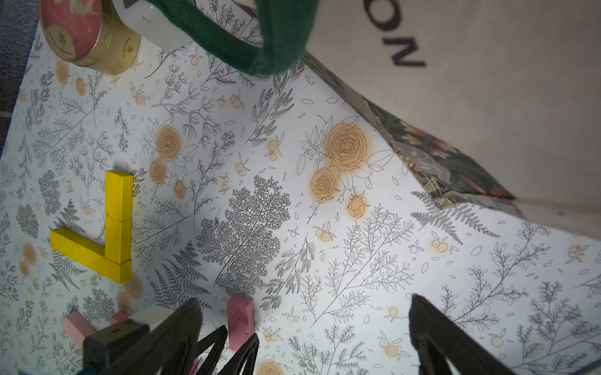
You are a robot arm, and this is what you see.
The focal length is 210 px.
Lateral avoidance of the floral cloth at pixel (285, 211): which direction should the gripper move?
Right.

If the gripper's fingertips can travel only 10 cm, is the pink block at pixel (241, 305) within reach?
No.

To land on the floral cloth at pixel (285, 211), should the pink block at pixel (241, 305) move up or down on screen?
Up.

